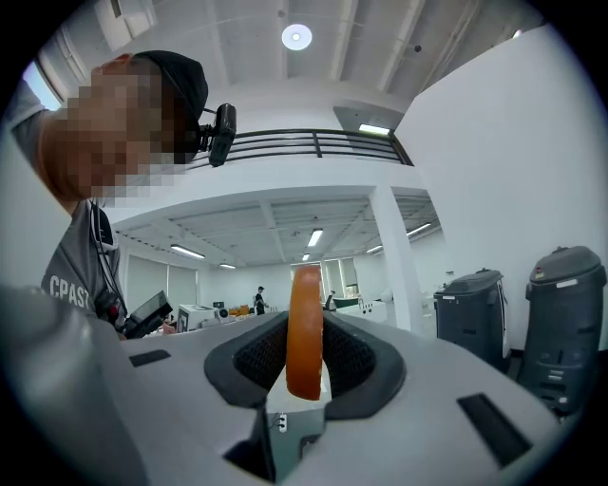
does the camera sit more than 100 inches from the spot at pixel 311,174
No.

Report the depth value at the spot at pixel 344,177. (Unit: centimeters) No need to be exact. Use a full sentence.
The estimated depth of the spot at pixel 344,177 from the camera is 159 centimeters.

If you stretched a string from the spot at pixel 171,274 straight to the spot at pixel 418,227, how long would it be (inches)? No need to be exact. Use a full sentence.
A string stretched from the spot at pixel 171,274 to the spot at pixel 418,227 would measure 321 inches.

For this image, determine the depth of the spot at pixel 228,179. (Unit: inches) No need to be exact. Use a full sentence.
The range from the camera to the spot at pixel 228,179 is 58 inches.

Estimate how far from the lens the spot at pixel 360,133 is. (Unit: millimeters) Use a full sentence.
In camera coordinates, the spot at pixel 360,133 has a depth of 2123 millimeters.

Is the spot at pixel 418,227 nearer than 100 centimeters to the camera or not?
No.

